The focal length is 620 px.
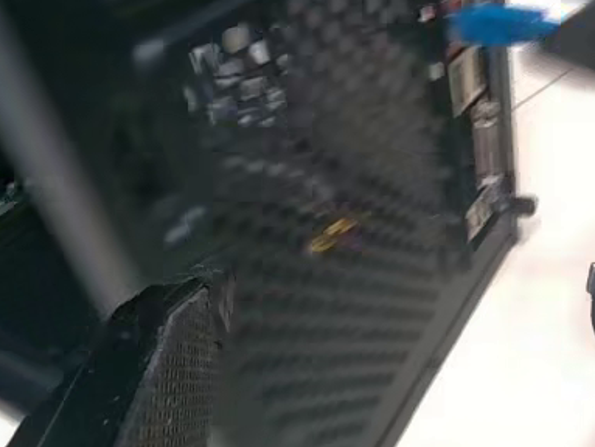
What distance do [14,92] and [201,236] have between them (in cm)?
4.5

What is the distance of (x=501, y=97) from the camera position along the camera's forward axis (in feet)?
0.823

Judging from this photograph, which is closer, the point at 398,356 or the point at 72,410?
the point at 72,410

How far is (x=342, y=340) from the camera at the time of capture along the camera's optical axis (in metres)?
0.179

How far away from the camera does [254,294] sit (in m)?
0.144

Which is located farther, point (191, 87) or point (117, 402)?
point (191, 87)

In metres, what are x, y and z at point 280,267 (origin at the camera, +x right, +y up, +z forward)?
(-0.004, -0.011, 0.151)

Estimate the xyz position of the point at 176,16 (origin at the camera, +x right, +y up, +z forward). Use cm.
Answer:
(-2.2, 3.9, 11.7)

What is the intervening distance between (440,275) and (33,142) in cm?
16.2

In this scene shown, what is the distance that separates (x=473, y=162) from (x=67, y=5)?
174mm

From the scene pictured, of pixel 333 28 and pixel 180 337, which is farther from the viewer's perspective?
pixel 333 28

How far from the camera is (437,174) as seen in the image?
215mm

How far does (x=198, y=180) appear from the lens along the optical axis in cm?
12.7

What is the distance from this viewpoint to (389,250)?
195 millimetres

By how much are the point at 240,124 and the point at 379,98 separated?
5.8 centimetres

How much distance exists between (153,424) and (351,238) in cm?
11.2

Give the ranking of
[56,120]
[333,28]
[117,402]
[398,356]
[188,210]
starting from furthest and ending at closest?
1. [398,356]
2. [333,28]
3. [188,210]
4. [56,120]
5. [117,402]

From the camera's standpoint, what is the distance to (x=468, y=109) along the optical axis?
0.228 metres

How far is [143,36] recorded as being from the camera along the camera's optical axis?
11.3 cm

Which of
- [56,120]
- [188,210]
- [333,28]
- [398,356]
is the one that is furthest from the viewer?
[398,356]

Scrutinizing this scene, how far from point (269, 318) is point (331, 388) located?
4.0cm

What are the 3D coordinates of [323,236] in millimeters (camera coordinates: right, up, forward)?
(7, -4, 164)

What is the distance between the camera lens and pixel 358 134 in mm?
171
